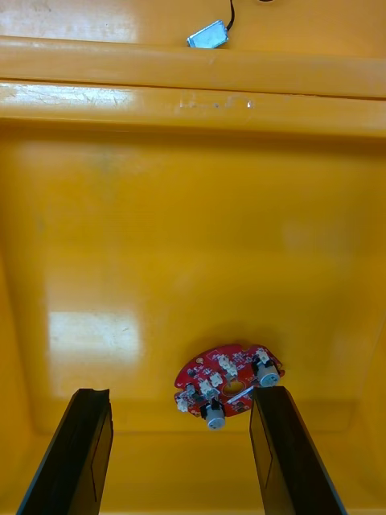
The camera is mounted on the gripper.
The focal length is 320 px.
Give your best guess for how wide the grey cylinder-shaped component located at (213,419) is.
16 mm

